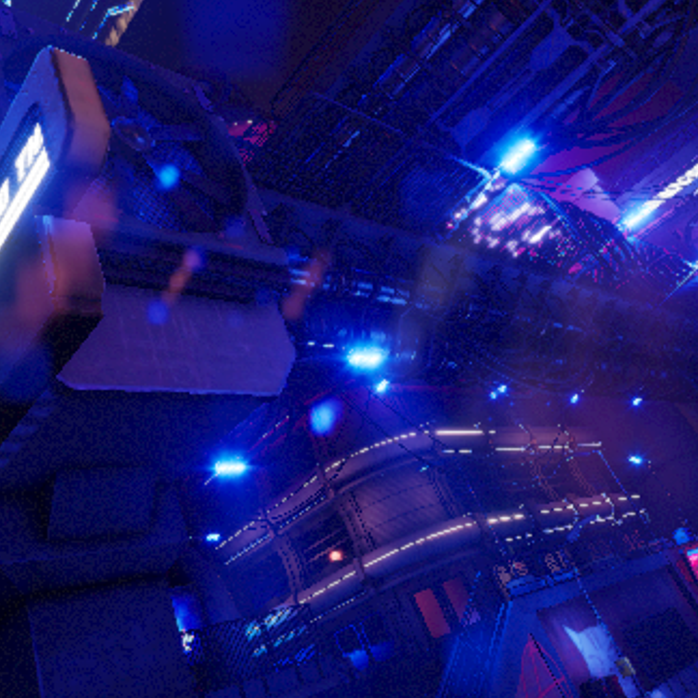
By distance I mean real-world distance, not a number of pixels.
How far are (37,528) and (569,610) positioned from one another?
2143 centimetres

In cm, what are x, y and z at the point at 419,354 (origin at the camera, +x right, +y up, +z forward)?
(172, -5, 1939)

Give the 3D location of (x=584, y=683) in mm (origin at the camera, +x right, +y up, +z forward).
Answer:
(6731, -9861, 23341)

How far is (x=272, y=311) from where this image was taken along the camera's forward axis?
10460mm

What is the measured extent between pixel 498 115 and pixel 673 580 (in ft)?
74.9

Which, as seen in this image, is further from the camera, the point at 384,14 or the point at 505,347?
the point at 505,347

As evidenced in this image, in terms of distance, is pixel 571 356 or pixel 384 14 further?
pixel 571 356

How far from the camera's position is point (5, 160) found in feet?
13.2

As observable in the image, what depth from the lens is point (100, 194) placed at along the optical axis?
8.36m

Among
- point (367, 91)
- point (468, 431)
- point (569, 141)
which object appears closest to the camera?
point (569, 141)

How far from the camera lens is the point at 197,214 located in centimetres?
907

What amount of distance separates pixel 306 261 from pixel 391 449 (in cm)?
2079

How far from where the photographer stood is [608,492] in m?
49.0

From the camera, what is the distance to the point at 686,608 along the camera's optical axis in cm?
3218

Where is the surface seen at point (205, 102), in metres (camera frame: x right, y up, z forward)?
(-2.39, 4.09, 10.79)

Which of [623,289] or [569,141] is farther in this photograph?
[623,289]

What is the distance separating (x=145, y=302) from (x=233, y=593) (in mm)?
34745

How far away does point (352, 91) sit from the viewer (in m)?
21.0

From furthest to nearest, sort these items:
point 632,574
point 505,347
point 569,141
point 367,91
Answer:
1. point 632,574
2. point 505,347
3. point 367,91
4. point 569,141

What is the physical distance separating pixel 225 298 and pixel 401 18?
44.1 ft

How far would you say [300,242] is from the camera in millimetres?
15479

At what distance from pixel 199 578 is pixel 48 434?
25133 mm

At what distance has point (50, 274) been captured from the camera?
338 centimetres
